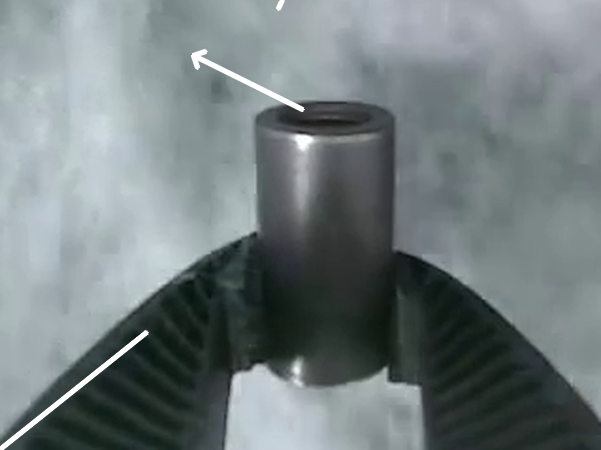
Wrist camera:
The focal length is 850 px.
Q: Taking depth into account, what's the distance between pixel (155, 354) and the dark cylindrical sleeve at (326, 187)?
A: Straight line: 2.9 cm.
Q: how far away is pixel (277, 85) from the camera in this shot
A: Somewhere near 13.8 cm.
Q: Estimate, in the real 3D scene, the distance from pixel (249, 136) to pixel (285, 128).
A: The distance is about 3.4 cm.
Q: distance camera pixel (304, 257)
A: The depth is 11.3 cm.
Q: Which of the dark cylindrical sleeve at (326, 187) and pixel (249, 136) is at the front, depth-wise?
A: The dark cylindrical sleeve at (326, 187), by the look of it.
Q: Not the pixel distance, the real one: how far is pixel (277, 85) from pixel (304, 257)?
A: I get 3.7 cm.
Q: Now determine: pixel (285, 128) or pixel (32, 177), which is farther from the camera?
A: Pixel (32, 177), I'd say.
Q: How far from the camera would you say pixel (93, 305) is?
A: 15.8 cm or so.
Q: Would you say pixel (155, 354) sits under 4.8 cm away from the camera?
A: no
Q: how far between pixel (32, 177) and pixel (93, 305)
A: Around 2.6 cm.
